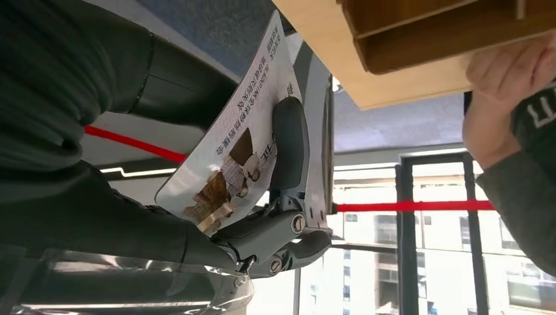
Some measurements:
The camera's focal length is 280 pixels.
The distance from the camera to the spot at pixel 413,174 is 344 cm.
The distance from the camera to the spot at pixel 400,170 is 341 cm.
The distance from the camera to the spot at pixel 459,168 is 323 cm.
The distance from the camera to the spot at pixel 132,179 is 417 cm.
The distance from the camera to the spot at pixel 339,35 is 39 cm.
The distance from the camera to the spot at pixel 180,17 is 146 cm.
